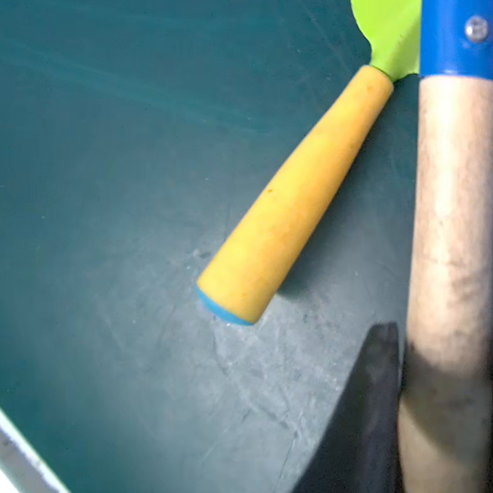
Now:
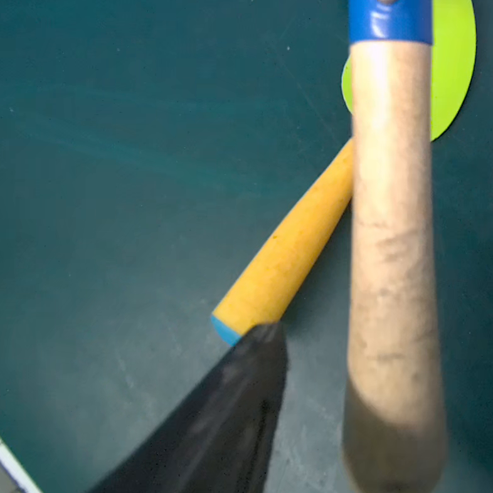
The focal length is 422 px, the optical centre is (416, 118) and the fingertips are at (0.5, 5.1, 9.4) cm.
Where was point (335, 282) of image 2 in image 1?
[344, 237]
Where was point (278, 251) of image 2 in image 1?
[274, 209]
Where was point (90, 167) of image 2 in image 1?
[57, 93]
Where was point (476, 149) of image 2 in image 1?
out of view
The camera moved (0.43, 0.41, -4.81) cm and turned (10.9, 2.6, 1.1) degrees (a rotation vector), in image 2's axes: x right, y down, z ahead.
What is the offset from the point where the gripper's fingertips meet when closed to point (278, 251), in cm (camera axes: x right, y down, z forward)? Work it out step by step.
In image 1: (274, 209)
Lens distortion: small
Without the rotation = (274, 209) rotated by (-10.9, -2.6, -1.1) degrees = (245, 303)
Disparity in y = 303 − 251 = 52 px
Pixels from centre = 303 − 118 = 185 px
Depth = (focal length × move down − pixels from centre × move ahead) ÷ disparity = (422 × 0.41 − 185 × (-4.81)) ÷ 52 = (173.02 − (-889.85)) ÷ 52 = 1062.87 ÷ 52 = 20.4 cm
Right of the camera ≈ -6.7 cm
Down from the camera ≈ 6.0 cm
From the fingertips = (right, down, depth) − fingertips = (-6.7, 6.0, 20.4) − (0.5, 5.1, 9.4) = (-7.2, 0.9, 11.0) cm
Would closing now pinch that exact spot? no
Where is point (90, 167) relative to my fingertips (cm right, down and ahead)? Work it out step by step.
In image 1: (57, 93)
Lens distortion: small
Without the rotation = (57, 93) rotated by (-10.9, -2.6, -1.1) degrees = (20, 182)
Disparity in x = 20 − 90 = -70 px
Pixels from centre = 20 − 416 = -396 px
Depth = (focal length × move right − pixels from centre × move ahead) ÷ disparity = (422 × 0.43 − (-396) × (-4.81)) ÷ (-70) = (181.46 − 1904.76) ÷ (-70) = -1723.3 ÷ (-70) = 24.6 cm
Right of the camera ≈ -19.1 cm
Down from the camera ≈ 2.7 cm
From the fingertips = (right, down, depth) − fingertips = (-19.1, 2.7, 24.6) − (0.5, 5.1, 9.4) = (-19.6, -2.4, 15.2) cm
Would closing now pinch that exact spot? no
